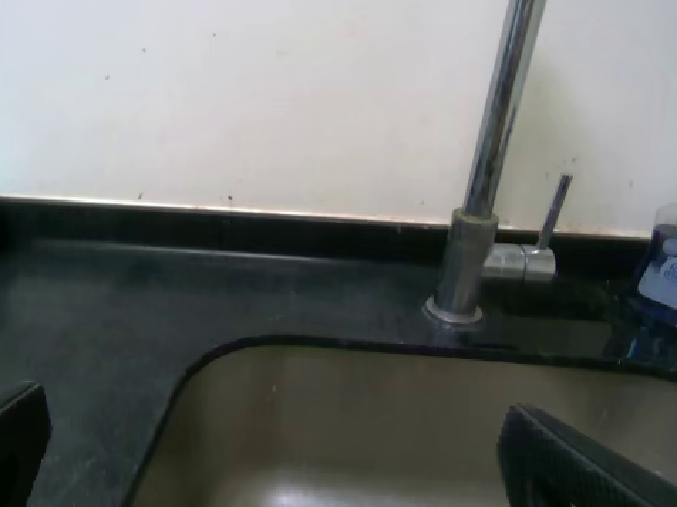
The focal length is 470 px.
If this photo were flipped horizontally, would the faucet appear on the left or right side of the gripper? Answer: left
In the camera view, is neither 'the gripper is left of the faucet' nor 'the faucet is right of the gripper' false? Answer: yes
